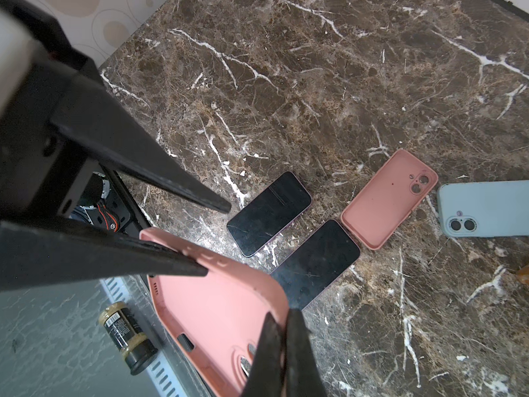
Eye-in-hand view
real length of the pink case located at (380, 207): 6.0 inches
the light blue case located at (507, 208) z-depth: 12.5 inches
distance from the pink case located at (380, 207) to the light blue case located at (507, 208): 6.7 inches
